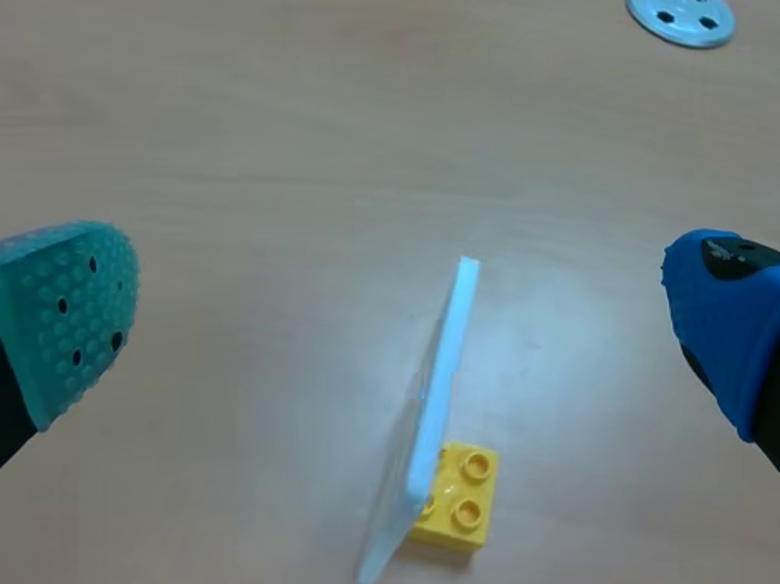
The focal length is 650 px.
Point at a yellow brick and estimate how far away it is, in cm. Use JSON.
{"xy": [452, 521], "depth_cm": 23.1}
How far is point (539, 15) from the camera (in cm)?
43.4
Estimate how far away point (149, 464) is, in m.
0.240
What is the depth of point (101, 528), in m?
0.225
